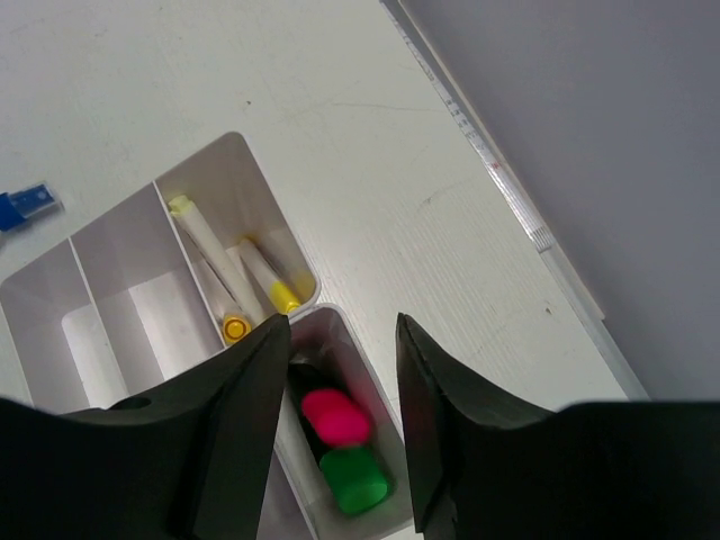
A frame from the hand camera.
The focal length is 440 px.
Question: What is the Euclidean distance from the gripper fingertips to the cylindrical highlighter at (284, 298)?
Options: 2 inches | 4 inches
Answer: 4 inches

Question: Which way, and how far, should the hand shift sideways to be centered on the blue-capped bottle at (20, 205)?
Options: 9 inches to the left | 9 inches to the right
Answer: 9 inches to the left

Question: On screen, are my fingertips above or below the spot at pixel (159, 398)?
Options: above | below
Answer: above

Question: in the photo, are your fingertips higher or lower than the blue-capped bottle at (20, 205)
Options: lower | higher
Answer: lower

